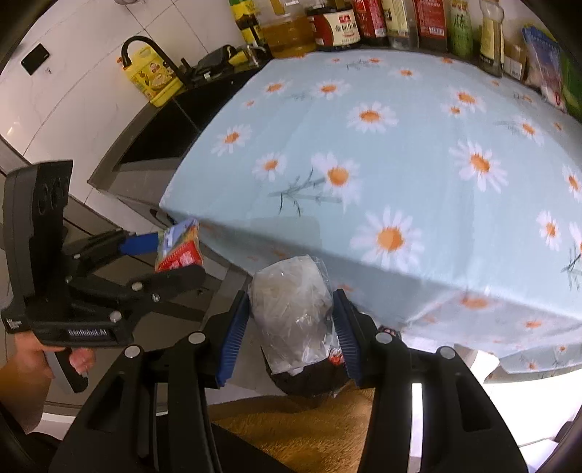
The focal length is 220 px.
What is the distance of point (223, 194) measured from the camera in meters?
0.24

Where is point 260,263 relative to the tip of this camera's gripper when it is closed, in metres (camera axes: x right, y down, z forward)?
(-0.052, 0.003, 0.274)

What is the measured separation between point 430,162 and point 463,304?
13.1cm

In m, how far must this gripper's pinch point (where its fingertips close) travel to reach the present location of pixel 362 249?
0.07

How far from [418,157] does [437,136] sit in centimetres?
4.4

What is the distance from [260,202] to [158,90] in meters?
0.69

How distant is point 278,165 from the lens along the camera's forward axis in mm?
225

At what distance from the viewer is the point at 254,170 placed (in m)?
0.23

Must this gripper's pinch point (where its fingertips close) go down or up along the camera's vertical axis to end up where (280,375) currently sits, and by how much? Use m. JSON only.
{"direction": "down", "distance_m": 0.277}

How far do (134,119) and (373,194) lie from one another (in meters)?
0.79

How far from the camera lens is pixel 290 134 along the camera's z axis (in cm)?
24.2

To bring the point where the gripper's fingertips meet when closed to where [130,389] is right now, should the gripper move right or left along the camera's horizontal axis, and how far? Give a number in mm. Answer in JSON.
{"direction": "left", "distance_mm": 49}

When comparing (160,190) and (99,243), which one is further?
(160,190)

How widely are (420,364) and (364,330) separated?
2.8 cm

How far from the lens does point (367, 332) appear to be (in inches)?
3.21

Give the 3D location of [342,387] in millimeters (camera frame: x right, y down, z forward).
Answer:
(115, 310, 392)

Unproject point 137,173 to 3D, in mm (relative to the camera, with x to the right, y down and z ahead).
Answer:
(-319, -143, 378)

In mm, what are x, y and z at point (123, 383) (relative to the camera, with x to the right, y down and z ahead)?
(-54, 46, 46)

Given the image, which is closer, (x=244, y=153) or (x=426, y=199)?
(x=426, y=199)

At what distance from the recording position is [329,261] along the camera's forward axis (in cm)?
18.9

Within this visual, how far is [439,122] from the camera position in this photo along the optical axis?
0.18m

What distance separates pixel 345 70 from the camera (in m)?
0.28

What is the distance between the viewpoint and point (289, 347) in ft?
0.30

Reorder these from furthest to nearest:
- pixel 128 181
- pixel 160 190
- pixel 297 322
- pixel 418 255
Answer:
pixel 128 181 > pixel 160 190 > pixel 418 255 > pixel 297 322

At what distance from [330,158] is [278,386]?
18.11 inches

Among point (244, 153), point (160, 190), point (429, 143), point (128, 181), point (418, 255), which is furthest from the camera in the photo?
point (128, 181)
